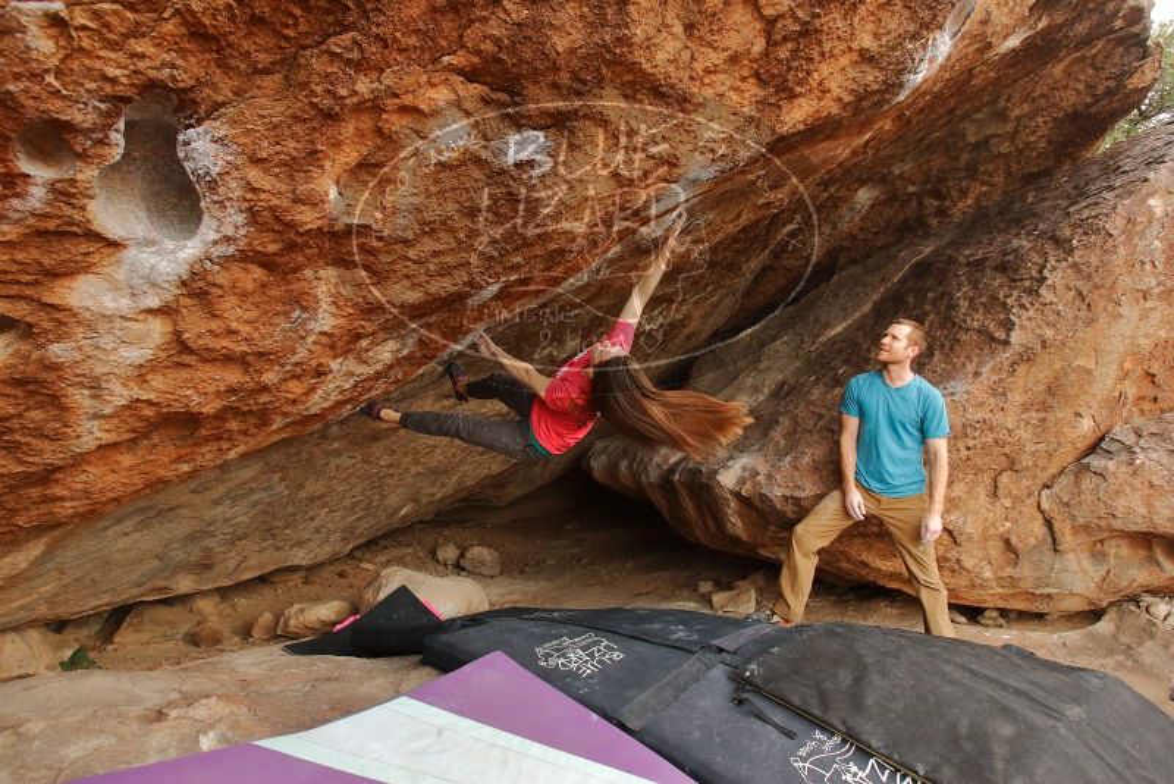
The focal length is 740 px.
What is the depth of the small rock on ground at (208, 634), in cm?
451.6
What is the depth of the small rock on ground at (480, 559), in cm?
569.5
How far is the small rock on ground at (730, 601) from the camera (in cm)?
449.2
